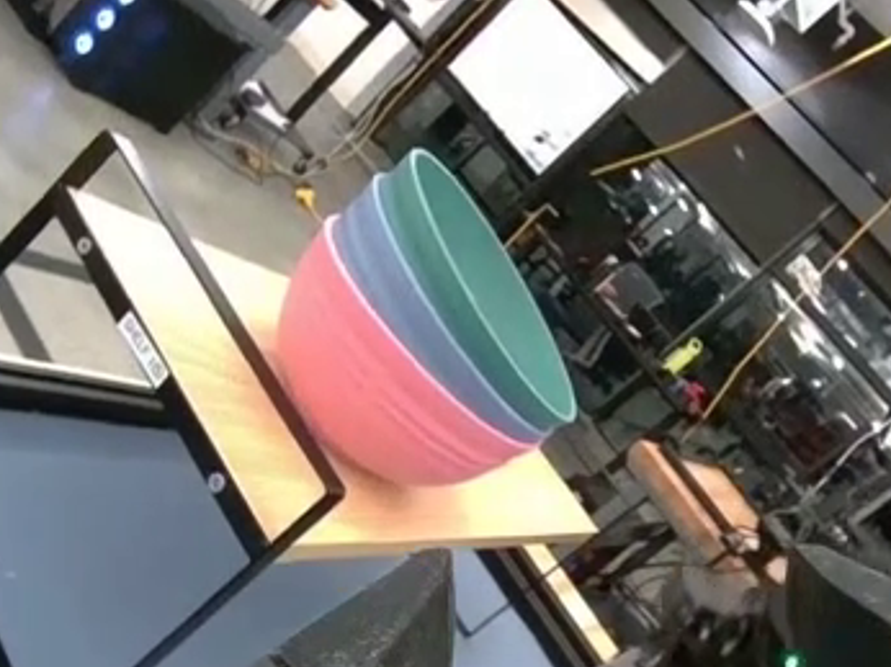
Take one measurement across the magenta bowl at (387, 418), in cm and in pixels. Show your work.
Physical size ≈ 11.5 cm
Edge pixels: (289, 285), (457, 480)
Size in the image = √((457 − 289)² + (480 − 285)²) = 257 px
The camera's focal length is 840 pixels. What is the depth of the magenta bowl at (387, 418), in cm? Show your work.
Distance from the camera = focal length × physical size / size in the image = 840 × 11.5 / 257 = 37.6 cm
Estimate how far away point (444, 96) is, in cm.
346.8
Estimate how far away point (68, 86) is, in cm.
234.8
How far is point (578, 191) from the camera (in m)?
3.451
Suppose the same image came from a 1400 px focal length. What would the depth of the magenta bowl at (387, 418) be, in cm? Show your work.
Distance from the camera = focal length × physical size / size in the image = 1400 × 11.5 / 257 = 62.6 cm
